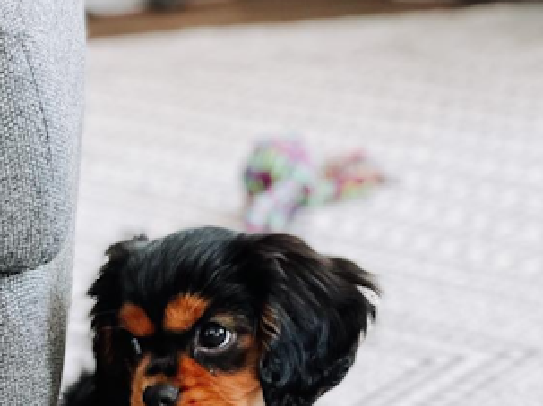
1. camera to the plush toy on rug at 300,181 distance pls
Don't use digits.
Six feet.
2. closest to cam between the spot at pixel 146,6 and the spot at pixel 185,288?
The spot at pixel 185,288.
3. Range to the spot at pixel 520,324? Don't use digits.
Five feet.
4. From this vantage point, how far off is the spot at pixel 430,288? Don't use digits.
Five feet.
